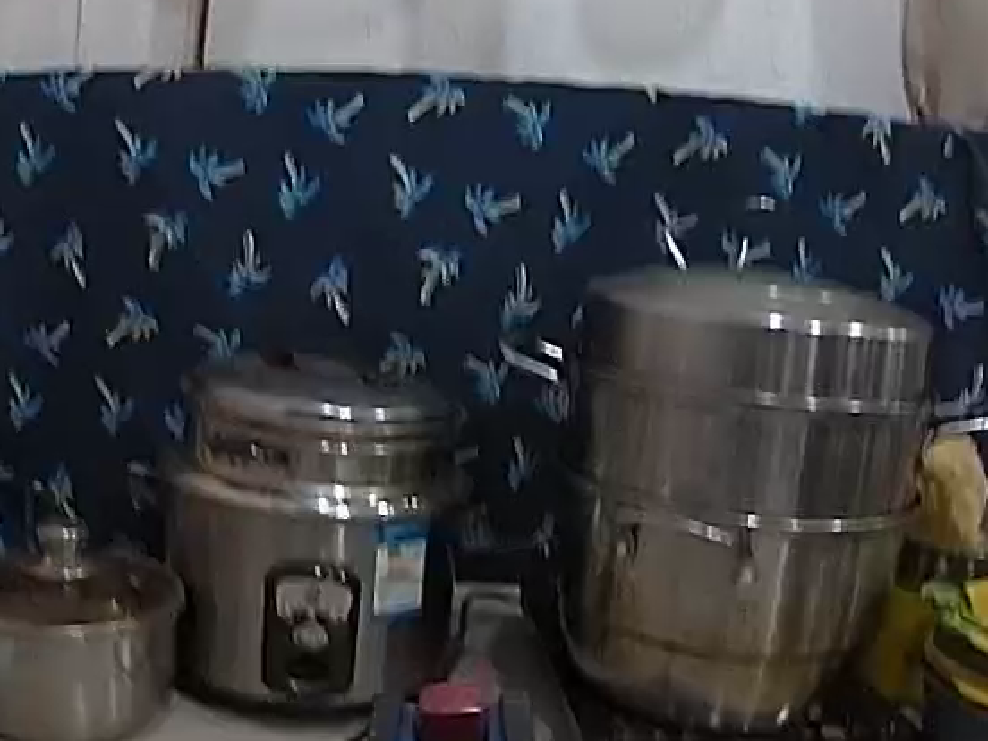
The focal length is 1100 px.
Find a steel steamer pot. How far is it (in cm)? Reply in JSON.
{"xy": [750, 417], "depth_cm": 73.3}
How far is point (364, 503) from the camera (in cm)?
82.1
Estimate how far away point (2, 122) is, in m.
0.992
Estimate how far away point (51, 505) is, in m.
1.122
